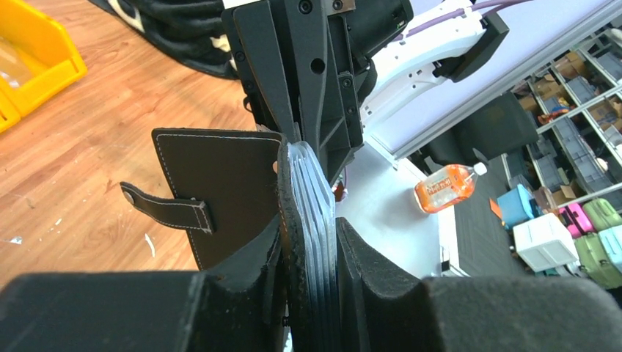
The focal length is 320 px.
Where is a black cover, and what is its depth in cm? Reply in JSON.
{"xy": [180, 23], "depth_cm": 58.1}
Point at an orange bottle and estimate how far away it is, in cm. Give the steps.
Location: (447, 186)
Edges: (418, 200), (486, 168)
Span in pixels = √((486 − 418)² + (200 − 168)²) = 75 px
Physical span ≈ 20.1 cm
Depth = focal length × physical span ÷ span in pixels = 320 × 20.1 ÷ 75 = 85.8 cm
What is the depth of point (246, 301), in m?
0.050
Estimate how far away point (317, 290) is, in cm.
9.6
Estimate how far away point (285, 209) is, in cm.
10.1
